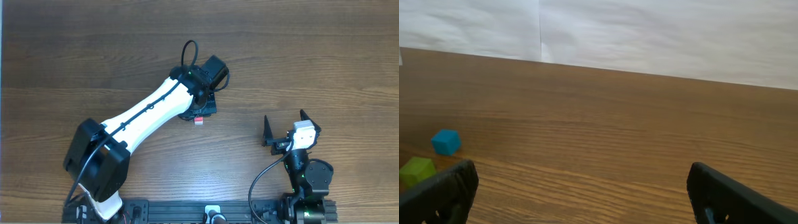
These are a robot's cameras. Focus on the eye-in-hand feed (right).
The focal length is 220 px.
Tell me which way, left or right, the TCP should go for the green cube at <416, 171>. left
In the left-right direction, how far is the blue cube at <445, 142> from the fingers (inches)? left: 7.9
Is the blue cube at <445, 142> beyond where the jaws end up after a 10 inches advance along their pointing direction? no
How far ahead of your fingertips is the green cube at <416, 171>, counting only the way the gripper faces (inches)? 4.8
